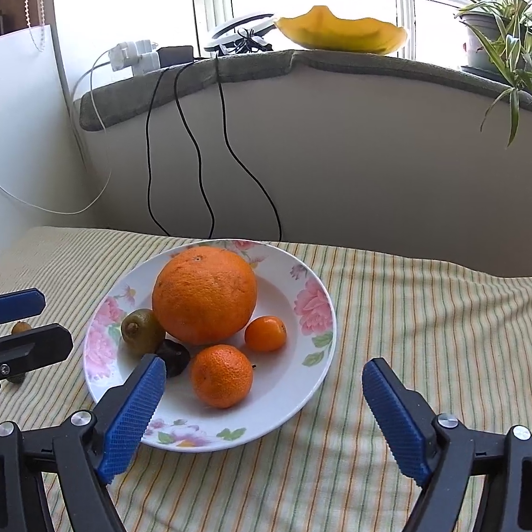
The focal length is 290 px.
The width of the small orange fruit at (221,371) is 4cm.
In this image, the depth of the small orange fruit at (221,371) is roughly 15cm.
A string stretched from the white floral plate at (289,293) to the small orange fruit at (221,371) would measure 8cm.
